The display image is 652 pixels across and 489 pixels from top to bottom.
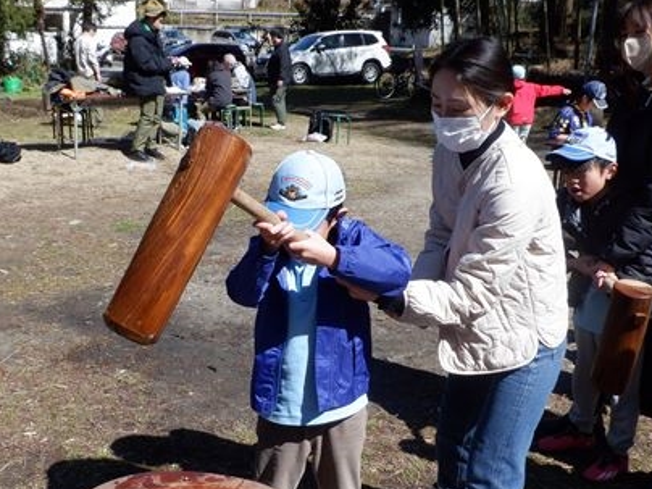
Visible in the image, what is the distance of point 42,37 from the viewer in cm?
2325

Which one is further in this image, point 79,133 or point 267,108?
point 267,108

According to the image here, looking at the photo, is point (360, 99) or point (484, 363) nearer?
point (484, 363)

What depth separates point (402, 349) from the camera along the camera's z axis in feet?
16.8

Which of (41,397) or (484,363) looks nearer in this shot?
(484,363)

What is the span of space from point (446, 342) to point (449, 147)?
0.55 metres

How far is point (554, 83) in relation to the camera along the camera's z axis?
19138 millimetres

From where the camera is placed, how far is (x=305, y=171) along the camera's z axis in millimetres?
2326

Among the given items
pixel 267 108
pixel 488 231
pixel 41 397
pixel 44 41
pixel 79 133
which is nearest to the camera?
pixel 488 231

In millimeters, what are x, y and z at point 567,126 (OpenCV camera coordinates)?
(2282, -1113, 8374)

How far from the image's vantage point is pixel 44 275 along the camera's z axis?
622 cm

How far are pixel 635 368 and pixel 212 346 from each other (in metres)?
2.48

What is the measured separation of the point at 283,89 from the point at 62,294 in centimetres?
1076

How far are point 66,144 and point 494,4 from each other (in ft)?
57.9

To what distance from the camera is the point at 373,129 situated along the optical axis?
1626 cm

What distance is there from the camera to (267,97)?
22.7m

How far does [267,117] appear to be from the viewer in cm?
1782

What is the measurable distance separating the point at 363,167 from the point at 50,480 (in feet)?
28.3

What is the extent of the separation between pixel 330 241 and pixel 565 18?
2406 cm

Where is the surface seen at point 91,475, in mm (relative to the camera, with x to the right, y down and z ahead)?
(-978, 962, 3435)

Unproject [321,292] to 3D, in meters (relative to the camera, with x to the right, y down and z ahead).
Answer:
(-0.01, 0.14, 2.53)

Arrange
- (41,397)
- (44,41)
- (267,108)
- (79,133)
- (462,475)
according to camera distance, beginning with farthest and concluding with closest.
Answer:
(44,41), (267,108), (79,133), (41,397), (462,475)

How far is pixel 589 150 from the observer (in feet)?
10.9
